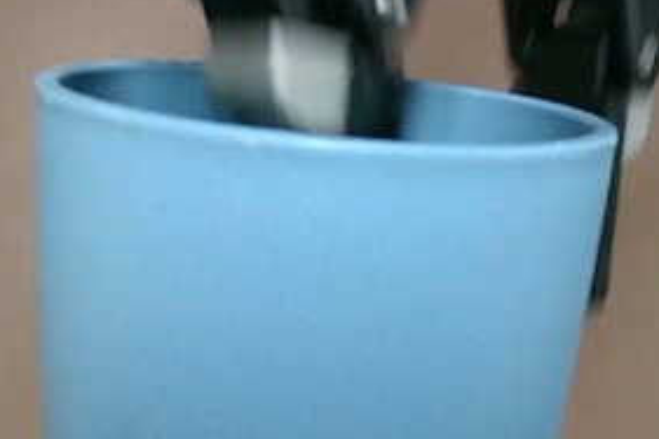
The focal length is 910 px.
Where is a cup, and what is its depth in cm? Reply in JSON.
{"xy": [310, 339], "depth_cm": 9.5}
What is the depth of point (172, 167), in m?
0.09
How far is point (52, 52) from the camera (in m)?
0.73
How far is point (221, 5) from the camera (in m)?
0.13
